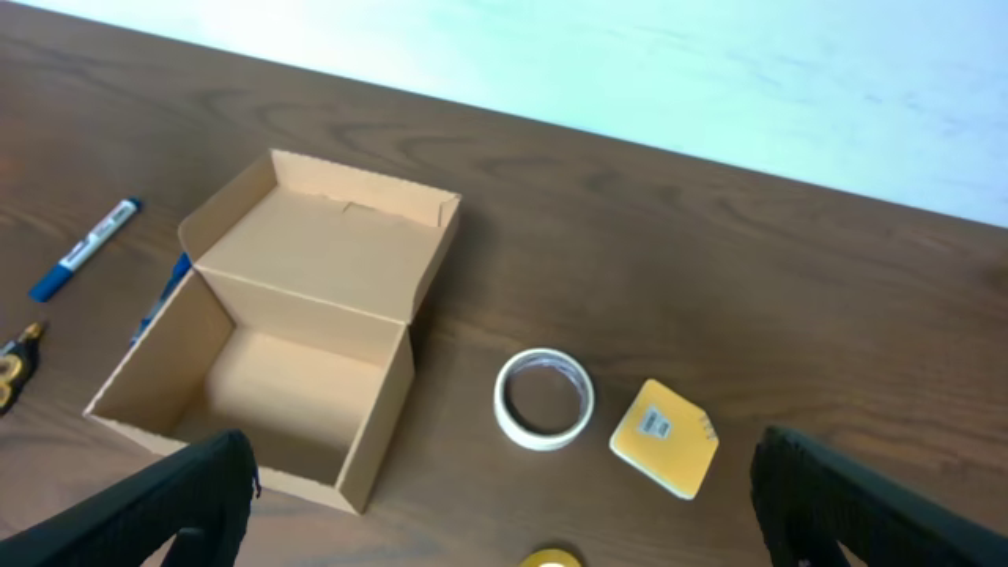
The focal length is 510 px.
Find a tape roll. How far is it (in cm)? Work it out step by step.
Location: (552, 359)
Edge pixels: (506, 434), (576, 364)
Size in pixels = sqrt((576 - 506)^2 + (434 - 364)^2) = 99 px
Physical size ≈ 9.3 cm
Depth = focal length * physical size / size in pixels = 510 * 9.3 / 99 = 47.9 cm
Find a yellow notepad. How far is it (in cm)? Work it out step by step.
Location: (663, 440)
Edge pixels: (627, 413), (710, 465)
Size in pixels = sqrt((710 - 627)^2 + (465 - 413)^2) = 98 px
Physical size ≈ 8.2 cm
Depth = focal length * physical size / size in pixels = 510 * 8.2 / 98 = 42.7 cm
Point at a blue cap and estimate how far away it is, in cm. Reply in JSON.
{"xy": [57, 276], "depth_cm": 51.0}
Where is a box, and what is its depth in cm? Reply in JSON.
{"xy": [271, 355], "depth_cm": 49.0}
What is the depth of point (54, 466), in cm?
42.6
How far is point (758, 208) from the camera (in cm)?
63.6
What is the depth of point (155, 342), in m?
0.399
